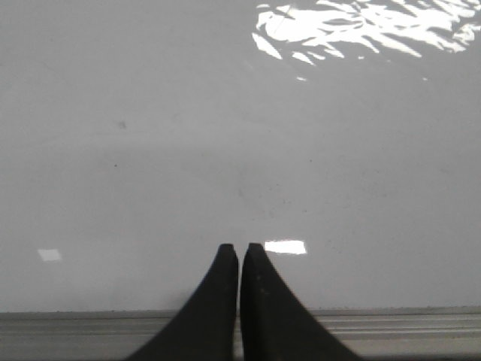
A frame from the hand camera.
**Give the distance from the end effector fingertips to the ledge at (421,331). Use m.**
0.085 metres

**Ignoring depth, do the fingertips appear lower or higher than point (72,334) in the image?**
higher

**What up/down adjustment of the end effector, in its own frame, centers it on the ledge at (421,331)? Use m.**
down by 0.042 metres

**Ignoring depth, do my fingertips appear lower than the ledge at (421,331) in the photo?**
no

